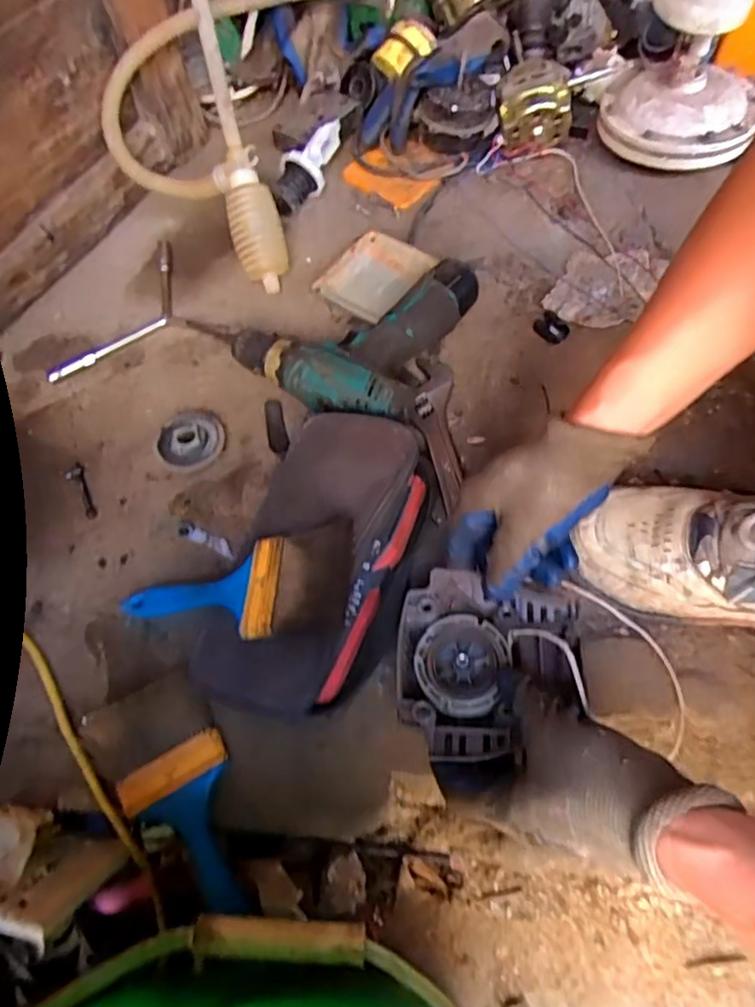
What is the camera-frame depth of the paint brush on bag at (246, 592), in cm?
44.7
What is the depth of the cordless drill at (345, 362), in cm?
59.2
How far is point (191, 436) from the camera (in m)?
0.54
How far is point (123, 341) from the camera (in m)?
0.64
